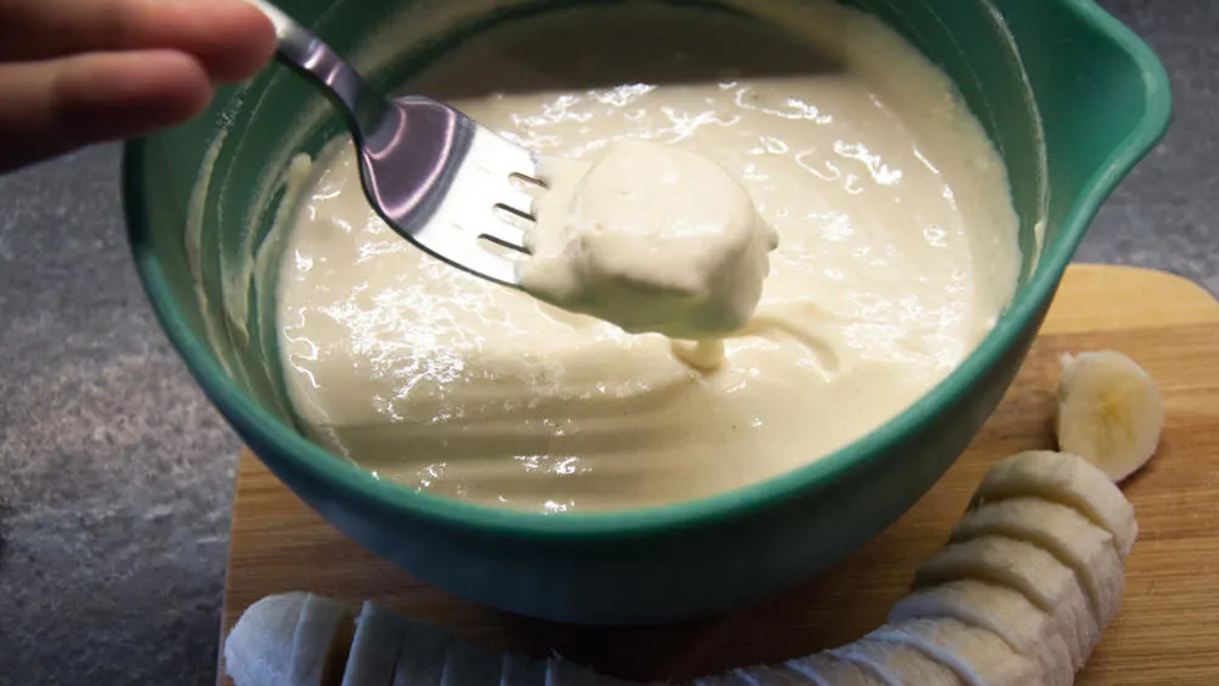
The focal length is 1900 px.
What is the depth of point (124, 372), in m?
0.438
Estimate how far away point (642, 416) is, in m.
0.369
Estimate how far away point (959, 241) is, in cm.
39.7
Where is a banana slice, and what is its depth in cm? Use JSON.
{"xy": [1001, 624], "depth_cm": 34.6}
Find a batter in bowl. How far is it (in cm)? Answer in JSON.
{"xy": [625, 393], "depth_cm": 37.3}
